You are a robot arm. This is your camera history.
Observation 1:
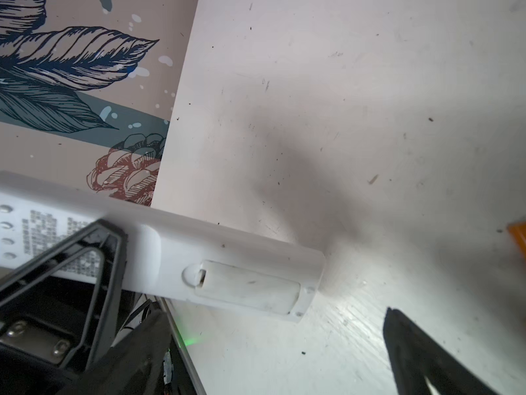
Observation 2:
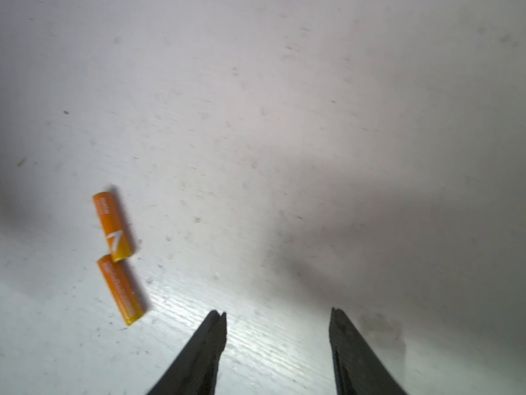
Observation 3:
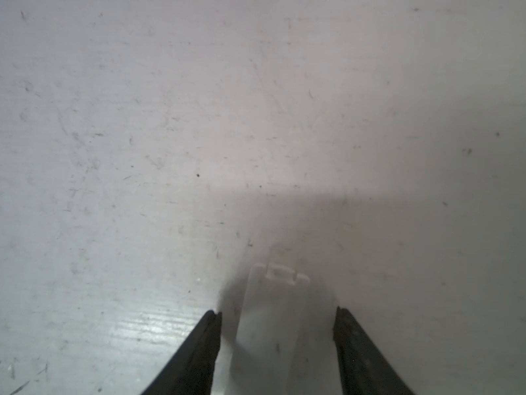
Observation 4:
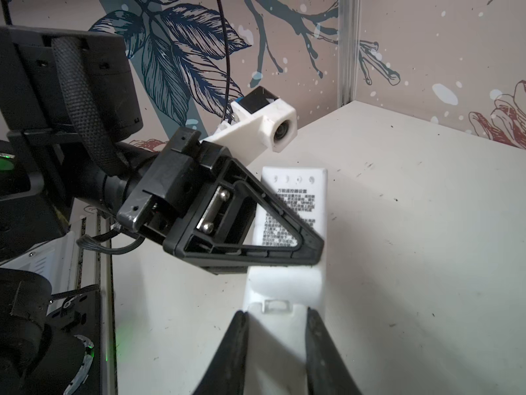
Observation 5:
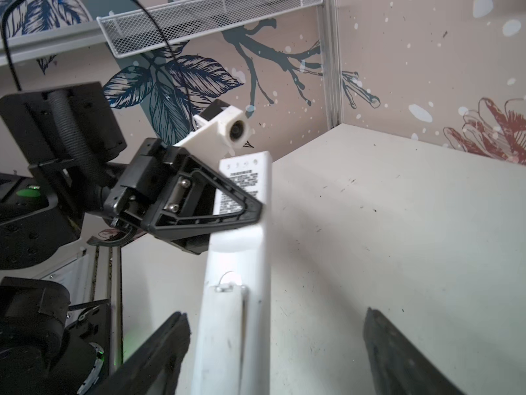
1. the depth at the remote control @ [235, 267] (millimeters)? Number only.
157
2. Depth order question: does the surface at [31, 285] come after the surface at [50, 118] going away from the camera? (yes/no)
Yes
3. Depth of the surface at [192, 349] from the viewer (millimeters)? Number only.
305
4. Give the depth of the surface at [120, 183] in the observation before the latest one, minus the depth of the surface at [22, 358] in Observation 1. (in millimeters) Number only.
44
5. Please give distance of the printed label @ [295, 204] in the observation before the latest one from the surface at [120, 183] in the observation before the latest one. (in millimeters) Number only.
122
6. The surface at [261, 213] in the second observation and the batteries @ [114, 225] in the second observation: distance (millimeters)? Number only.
95
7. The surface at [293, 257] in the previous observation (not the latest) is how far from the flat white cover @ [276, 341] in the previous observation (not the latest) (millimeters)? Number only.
41
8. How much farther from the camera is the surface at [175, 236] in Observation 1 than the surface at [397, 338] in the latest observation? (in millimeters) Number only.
49
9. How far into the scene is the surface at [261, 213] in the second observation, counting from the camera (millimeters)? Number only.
141
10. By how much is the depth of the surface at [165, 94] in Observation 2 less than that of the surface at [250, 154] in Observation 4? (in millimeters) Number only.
36
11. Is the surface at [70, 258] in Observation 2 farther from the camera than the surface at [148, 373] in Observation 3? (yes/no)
Yes
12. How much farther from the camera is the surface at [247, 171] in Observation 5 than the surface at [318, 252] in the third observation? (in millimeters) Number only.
93
